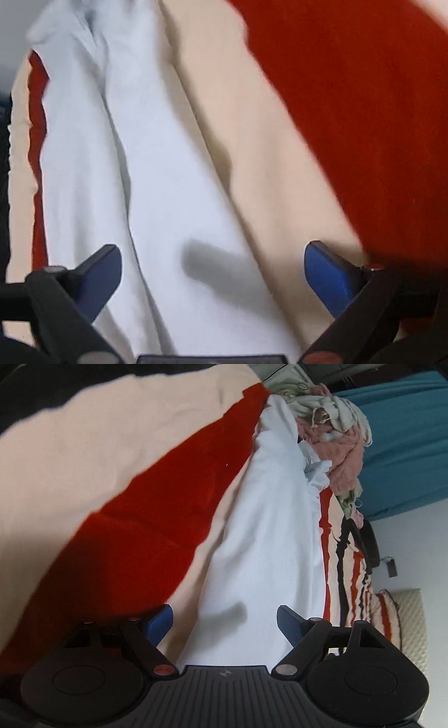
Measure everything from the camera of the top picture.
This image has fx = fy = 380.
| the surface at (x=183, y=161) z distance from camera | 21 centimetres |
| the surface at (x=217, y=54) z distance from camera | 24 centimetres |
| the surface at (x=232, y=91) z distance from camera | 22 centimetres |
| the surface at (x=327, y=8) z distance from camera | 18 centimetres |
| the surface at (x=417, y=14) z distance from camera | 14 centimetres |
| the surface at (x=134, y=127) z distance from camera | 27 centimetres |
